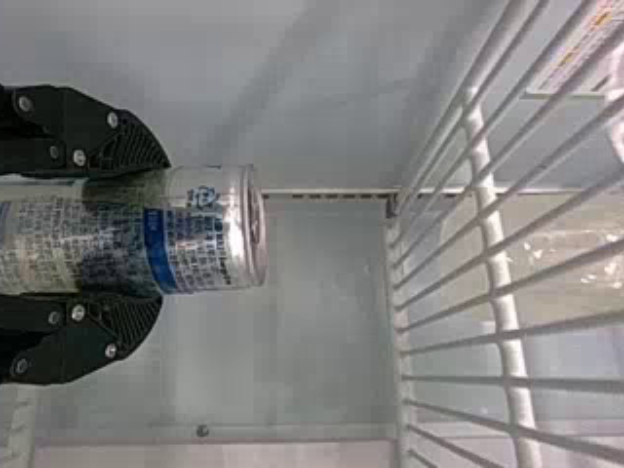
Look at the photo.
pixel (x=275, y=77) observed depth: 213 millimetres
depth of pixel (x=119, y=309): 138 millimetres
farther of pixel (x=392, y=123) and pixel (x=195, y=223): pixel (x=392, y=123)
